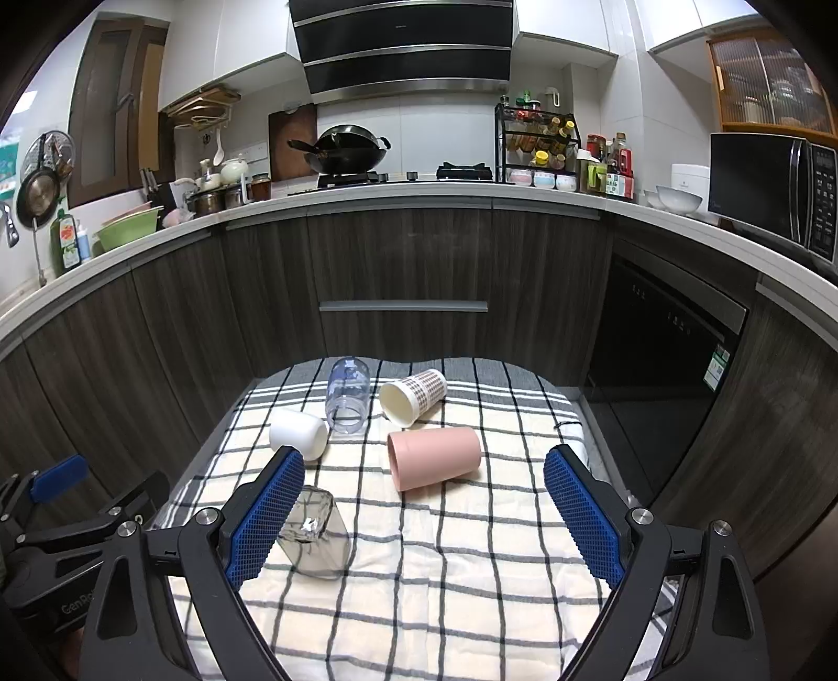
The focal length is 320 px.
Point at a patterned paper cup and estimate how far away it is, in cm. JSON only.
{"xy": [406, 398], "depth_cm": 45.3}
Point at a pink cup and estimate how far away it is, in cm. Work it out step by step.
Location: (432, 454)
Endpoints: (431, 428), (439, 481)
Size in pixels = √((439 - 431)² + (481 - 428)²) = 54 px
True size ≈ 6.5 cm
Distance from the camera = focal length · true size / size in pixels = 320 · 6.5 / 54 = 38.5 cm
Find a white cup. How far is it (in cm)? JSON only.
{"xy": [301, 431], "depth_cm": 39.4}
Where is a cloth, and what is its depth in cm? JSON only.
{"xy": [466, 578], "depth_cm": 27.5}
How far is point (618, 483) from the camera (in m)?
0.783
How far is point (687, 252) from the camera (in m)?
0.485
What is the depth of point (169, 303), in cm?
76.7
